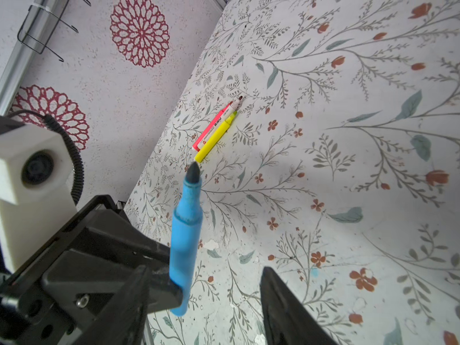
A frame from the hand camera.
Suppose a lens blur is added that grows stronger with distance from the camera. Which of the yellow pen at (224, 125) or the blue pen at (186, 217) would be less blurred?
the blue pen
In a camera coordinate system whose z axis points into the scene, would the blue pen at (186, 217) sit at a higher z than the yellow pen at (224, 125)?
no
